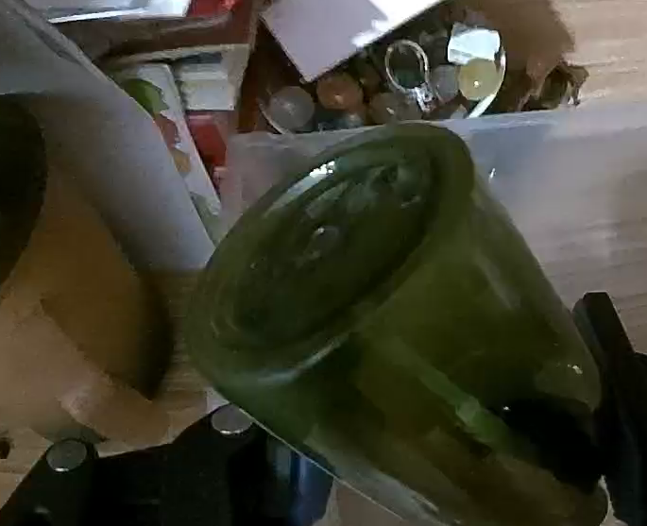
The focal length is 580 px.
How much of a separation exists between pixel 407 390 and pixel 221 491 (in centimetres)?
3.0

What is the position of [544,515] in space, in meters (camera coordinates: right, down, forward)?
(0.033, 0.043, 0.085)

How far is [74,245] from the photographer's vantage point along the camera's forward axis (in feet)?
0.549

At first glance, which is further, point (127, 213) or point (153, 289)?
point (153, 289)

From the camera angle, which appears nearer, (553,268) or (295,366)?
(295,366)

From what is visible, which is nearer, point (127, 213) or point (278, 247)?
point (278, 247)

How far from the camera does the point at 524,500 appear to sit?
3.24 inches

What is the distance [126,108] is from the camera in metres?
0.177

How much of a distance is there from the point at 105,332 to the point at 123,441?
0.122 feet

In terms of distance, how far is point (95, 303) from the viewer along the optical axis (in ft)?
0.580

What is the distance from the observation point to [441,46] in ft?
0.730

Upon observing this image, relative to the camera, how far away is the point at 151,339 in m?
0.228

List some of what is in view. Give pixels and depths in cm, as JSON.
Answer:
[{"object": "dark green tumbler", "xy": [376, 337], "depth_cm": 6.7}]

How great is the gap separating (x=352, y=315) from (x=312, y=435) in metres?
0.019

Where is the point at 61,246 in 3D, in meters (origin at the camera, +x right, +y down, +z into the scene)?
(-0.078, -0.002, 0.160)

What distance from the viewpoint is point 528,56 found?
0.953ft

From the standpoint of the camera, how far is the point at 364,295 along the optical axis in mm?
69
